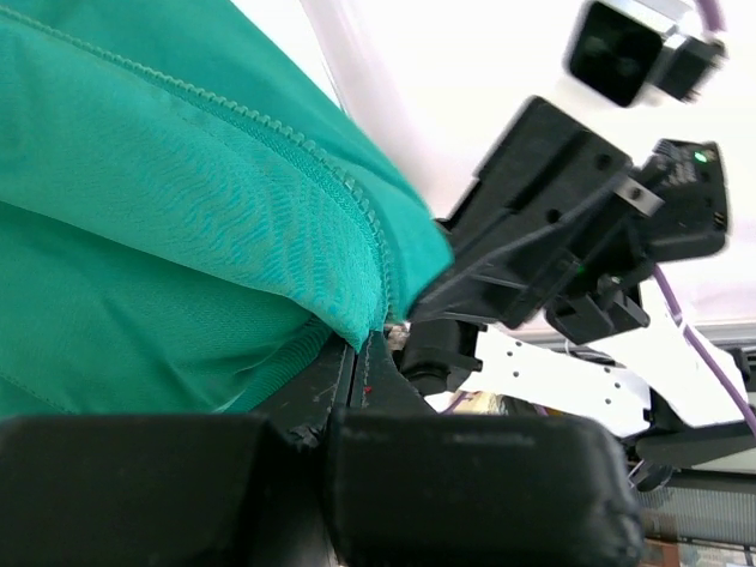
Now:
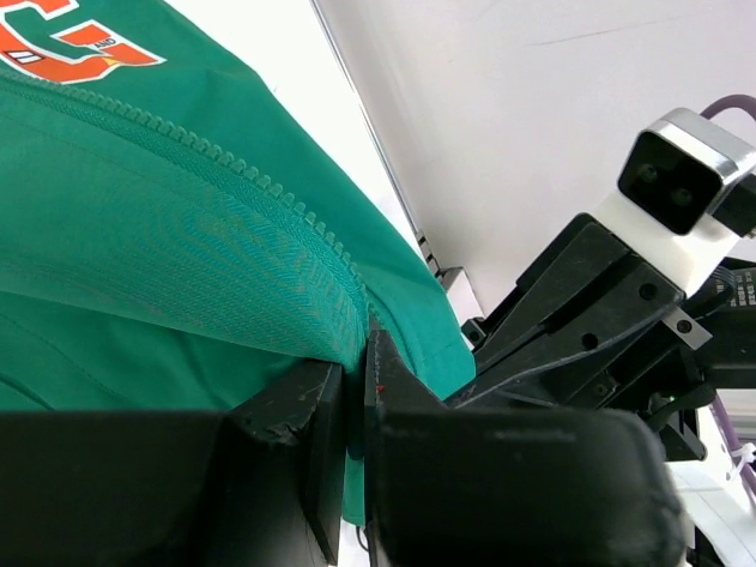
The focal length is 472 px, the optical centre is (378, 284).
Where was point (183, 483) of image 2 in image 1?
on the gripper
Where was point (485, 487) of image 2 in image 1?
on the gripper
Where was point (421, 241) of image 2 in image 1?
hidden
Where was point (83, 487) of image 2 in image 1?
on the gripper
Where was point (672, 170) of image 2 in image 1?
moved
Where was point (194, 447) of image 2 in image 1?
on the gripper
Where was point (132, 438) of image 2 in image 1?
on the gripper
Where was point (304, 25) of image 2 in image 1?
out of view
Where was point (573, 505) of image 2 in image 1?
on the gripper
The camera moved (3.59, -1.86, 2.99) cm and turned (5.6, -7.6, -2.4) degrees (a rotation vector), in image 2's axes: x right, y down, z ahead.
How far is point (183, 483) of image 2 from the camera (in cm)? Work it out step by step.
Same point in image 1: it moves with the camera, so can't triangulate
Depth ~ 3.1 cm
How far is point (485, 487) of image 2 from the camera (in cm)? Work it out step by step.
Same point in image 1: it moves with the camera, so can't triangulate
Depth ~ 3.1 cm
